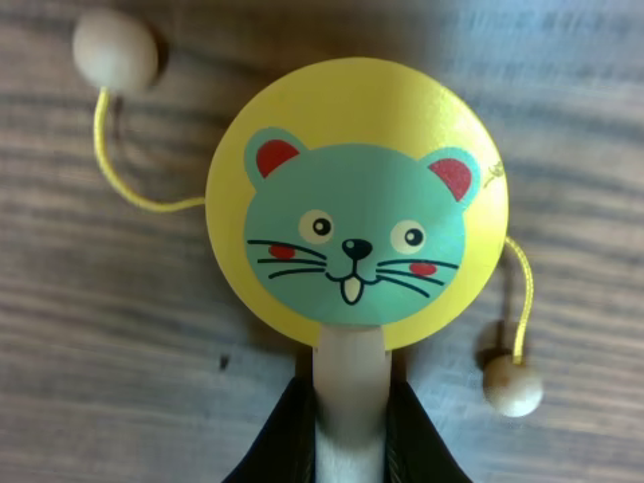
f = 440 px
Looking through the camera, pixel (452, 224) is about 7 cm away.
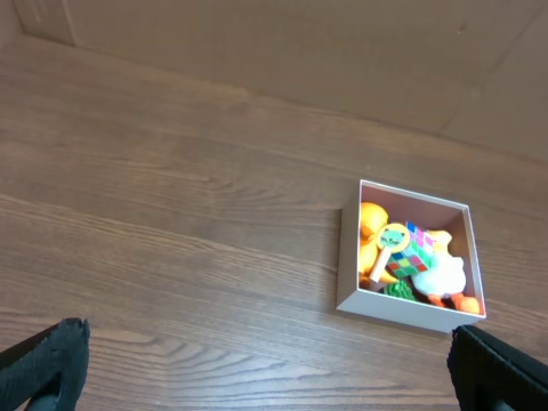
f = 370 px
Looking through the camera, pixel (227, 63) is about 75 cm away.
